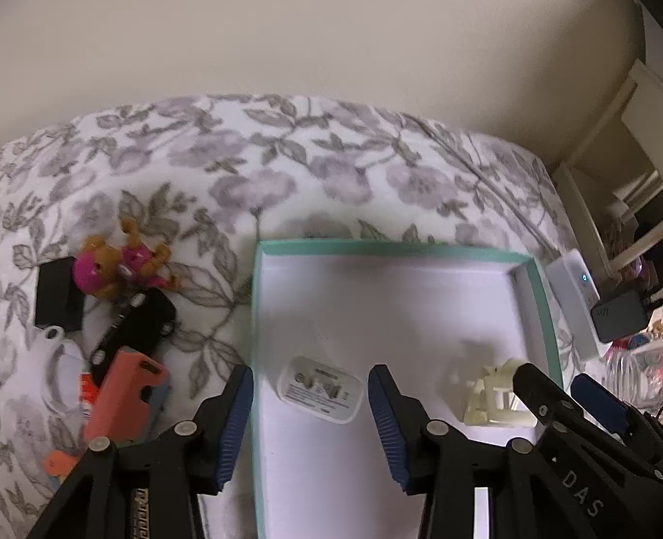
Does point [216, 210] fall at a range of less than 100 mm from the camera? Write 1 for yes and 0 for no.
0
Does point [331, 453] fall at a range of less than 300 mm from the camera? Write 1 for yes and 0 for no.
1
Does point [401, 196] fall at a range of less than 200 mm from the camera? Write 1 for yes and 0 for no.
0
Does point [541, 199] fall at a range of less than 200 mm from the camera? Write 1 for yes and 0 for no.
0
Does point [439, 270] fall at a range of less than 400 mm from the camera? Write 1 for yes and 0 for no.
1
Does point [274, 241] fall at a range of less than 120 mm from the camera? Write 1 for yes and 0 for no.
0
